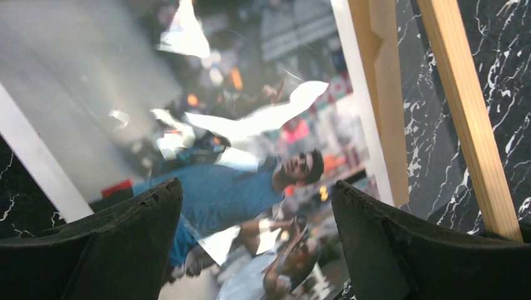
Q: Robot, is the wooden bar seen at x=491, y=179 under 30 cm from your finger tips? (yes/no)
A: Yes.
